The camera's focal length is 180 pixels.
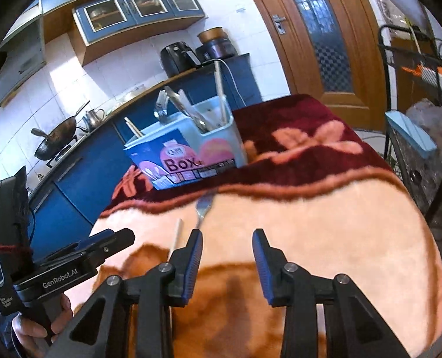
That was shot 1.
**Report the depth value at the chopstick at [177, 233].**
Around 22.2 centimetres

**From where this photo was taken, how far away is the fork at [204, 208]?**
Around 23.5 centimetres

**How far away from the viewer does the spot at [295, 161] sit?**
Around 23.6 centimetres

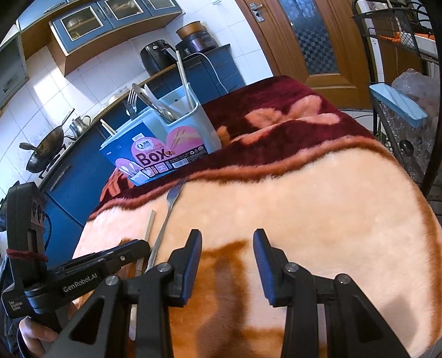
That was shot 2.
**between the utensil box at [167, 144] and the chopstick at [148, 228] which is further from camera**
The utensil box

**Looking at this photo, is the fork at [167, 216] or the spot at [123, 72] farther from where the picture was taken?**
The spot at [123, 72]

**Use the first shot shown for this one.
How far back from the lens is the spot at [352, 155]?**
Around 19.8 centimetres

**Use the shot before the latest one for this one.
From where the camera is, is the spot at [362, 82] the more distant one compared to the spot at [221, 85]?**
Yes

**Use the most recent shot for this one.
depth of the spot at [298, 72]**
Around 114.5 centimetres

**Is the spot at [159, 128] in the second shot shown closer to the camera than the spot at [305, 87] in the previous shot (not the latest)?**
Yes

